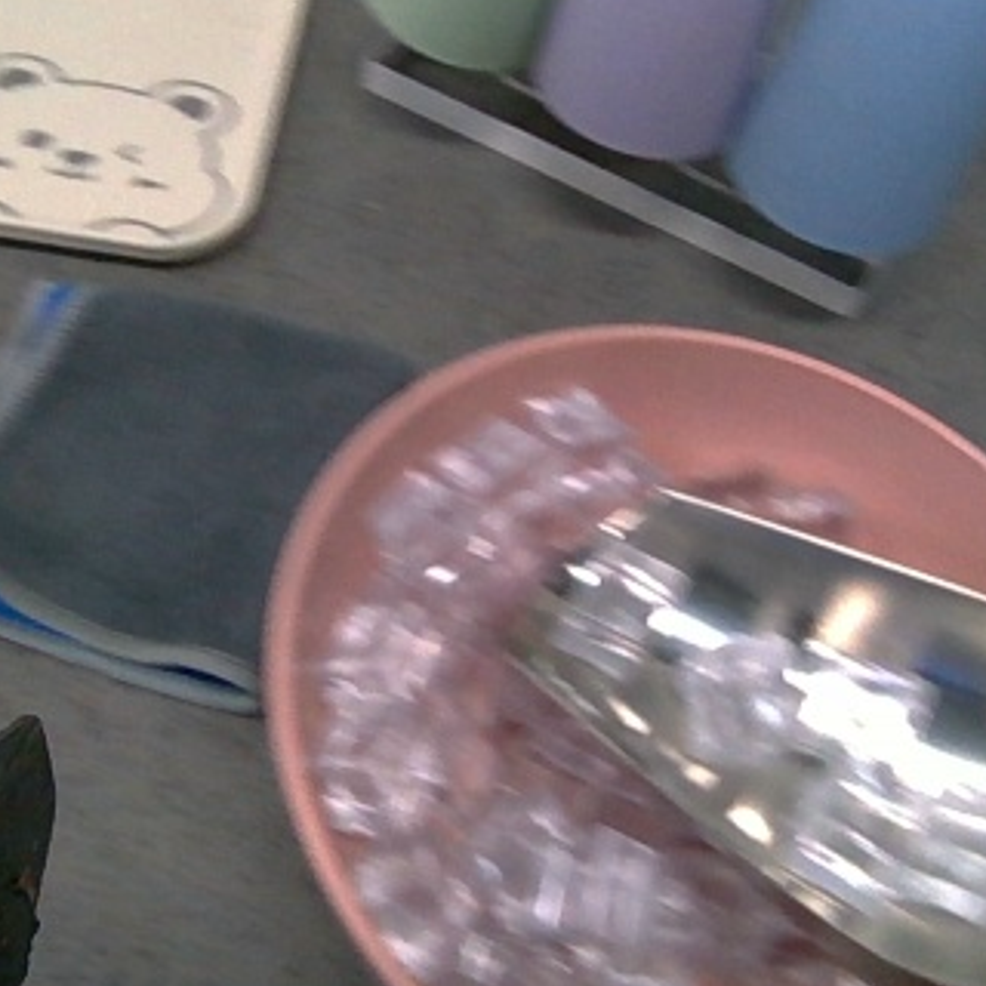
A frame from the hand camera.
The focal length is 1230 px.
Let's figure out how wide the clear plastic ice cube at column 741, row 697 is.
around 0.027 metres
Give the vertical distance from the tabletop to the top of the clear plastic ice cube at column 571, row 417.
around 0.087 metres
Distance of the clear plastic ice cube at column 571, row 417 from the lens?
around 0.314 metres
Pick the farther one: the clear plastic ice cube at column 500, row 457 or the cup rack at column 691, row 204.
the cup rack
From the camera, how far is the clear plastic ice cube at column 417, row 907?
around 0.257 metres
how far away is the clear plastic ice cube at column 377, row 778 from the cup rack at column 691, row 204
around 0.300 metres
